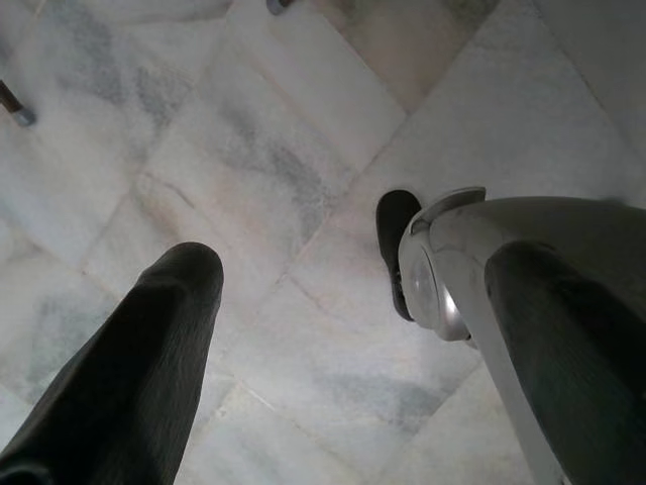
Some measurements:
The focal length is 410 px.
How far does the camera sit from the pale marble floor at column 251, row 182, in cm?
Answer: Looks like 61.4 centimetres.
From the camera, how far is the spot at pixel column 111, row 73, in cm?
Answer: Approximately 61.6 centimetres.
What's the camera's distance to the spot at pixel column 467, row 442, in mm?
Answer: Close to 632 millimetres.
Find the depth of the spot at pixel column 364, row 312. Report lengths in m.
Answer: Somewhere near 0.622 metres.
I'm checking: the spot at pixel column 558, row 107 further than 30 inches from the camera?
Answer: No
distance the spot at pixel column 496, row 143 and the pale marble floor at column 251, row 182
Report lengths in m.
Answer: Approximately 0.358 metres.
